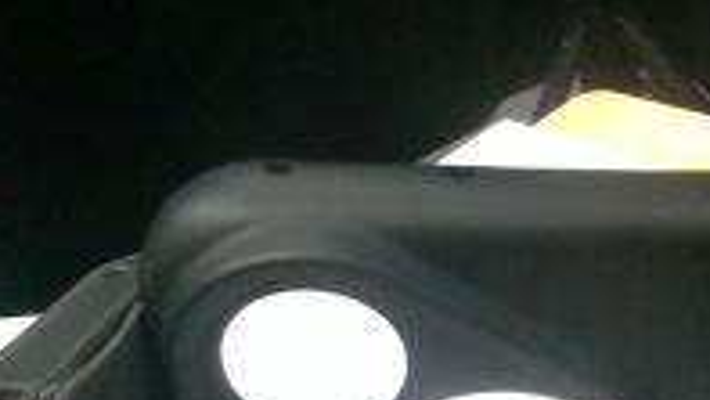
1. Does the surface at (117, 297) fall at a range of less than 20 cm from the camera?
yes
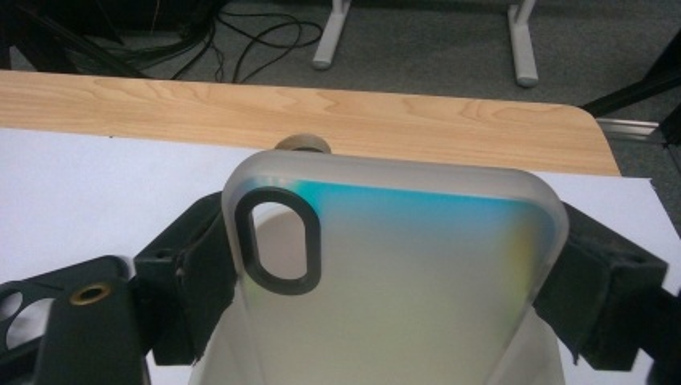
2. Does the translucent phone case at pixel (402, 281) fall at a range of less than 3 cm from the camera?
no
